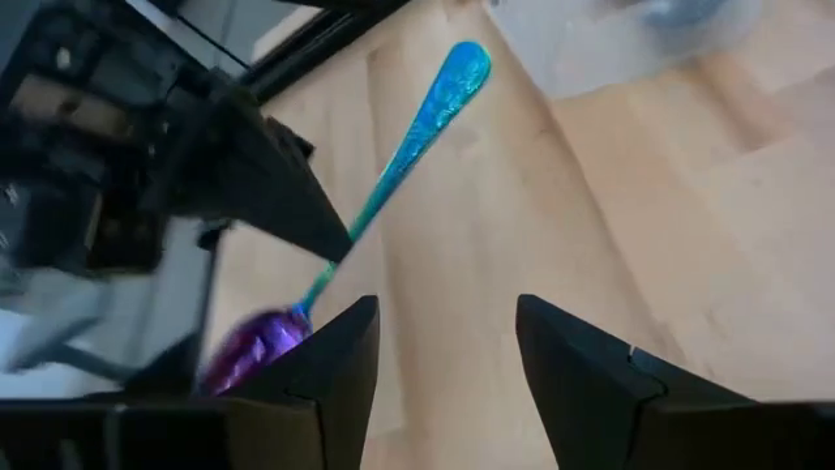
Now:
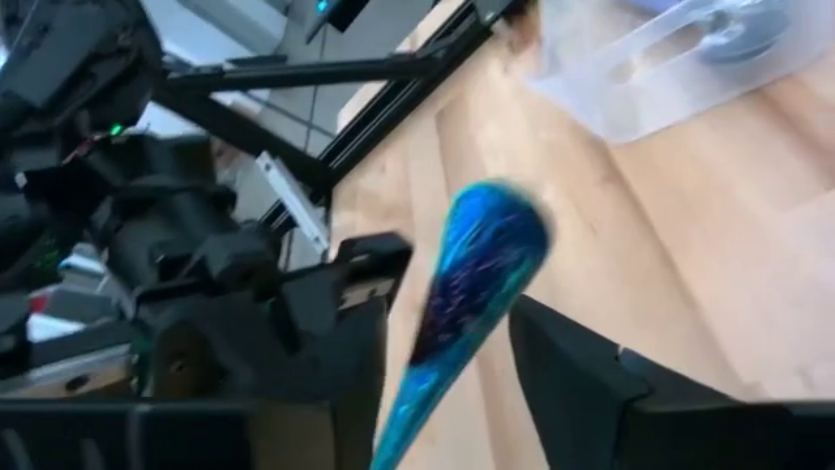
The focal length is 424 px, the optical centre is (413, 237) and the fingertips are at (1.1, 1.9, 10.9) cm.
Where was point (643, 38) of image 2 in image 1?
out of view
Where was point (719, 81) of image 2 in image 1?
[657, 45]
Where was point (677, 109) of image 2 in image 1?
[617, 67]
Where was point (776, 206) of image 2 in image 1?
[701, 165]
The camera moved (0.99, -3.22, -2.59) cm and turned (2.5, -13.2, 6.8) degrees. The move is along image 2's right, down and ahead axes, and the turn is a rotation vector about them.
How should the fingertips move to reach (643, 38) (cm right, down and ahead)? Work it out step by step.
Same point in image 1: out of view, so can't triangulate
Estimated depth: about 20.7 cm
Right of the camera: about 11.4 cm
Down from the camera: about -9.8 cm
From the fingertips = (right, down, depth) - fingertips = (11.4, -9.8, 20.7) - (1.1, 1.9, 10.9) = (10.3, -11.7, 9.8) cm
If I closed now, would that point be between the fingertips? no
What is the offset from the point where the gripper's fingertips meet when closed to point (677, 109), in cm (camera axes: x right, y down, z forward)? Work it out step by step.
Same point in image 1: (617, 67)
Lens distortion: small
Without the rotation = (617, 67) rotated by (-2.5, 13.2, -6.8) degrees = (724, 33)
Disparity in y = 33 - 109 = -76 px
Pixels from centre = 33 - 237 = -204 px
Depth = (focal length * move down - pixels from centre * move ahead) / disparity = (424 * (-3.22) - (-204) * (-2.59)) / (-76) = (-1365.28 - 528.36) / (-76) = -1893.64 / (-76) = 24.9 cm
Right of the camera: about 15.7 cm
Down from the camera: about -7.7 cm
From the fingertips = (right, down, depth) - fingertips = (15.7, -7.7, 24.9) - (1.1, 1.9, 10.9) = (14.6, -9.6, 14.0) cm
If I closed now, would that point be between the fingertips? no
